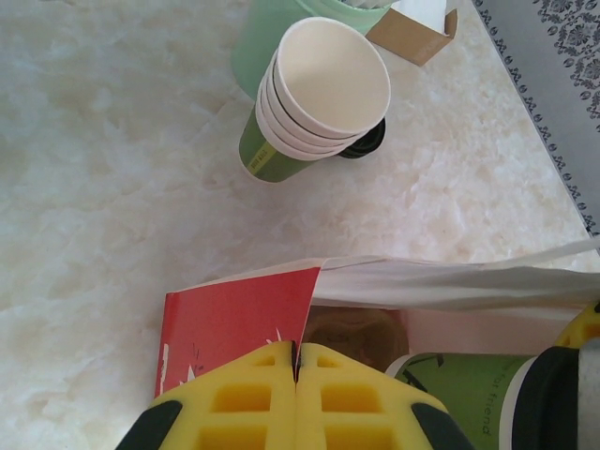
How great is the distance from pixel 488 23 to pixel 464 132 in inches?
11.84

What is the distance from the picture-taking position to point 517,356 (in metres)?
0.175

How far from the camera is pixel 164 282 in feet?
1.078

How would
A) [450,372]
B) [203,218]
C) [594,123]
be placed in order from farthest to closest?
[594,123] → [203,218] → [450,372]

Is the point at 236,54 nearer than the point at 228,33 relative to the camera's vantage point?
Yes

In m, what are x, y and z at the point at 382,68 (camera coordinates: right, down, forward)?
(0.066, -0.117, 0.270)

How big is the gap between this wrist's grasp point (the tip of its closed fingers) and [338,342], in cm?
25.5

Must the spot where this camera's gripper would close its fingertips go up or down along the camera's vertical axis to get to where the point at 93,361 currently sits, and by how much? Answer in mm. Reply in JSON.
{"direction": "down", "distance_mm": 73}

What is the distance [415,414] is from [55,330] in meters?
0.314

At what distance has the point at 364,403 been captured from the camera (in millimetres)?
72

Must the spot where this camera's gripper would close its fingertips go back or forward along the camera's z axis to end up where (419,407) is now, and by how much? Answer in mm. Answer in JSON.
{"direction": "back", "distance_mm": 31}

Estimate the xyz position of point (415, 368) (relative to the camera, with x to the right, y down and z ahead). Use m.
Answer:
(0.072, 0.084, 0.218)

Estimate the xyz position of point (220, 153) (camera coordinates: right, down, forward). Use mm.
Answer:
(-74, -76, 375)

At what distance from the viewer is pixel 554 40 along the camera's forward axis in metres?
0.602

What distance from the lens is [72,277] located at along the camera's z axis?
302 mm

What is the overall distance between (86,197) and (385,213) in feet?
1.034

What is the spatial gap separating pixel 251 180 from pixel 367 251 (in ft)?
0.500

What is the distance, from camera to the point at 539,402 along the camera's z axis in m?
0.147

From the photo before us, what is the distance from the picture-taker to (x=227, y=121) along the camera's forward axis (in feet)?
1.263

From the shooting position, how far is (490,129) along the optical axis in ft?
1.812

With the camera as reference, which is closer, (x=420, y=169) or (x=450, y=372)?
(x=450, y=372)

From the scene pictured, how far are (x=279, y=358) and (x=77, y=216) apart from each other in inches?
11.64

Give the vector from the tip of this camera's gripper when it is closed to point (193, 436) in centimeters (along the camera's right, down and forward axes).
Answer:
(-1.6, -0.2, -3.8)

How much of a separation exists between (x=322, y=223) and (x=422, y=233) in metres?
0.138

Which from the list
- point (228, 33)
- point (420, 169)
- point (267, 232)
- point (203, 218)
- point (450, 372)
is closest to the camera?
point (450, 372)

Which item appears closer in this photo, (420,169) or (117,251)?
(117,251)

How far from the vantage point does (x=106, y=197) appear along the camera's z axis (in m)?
0.324
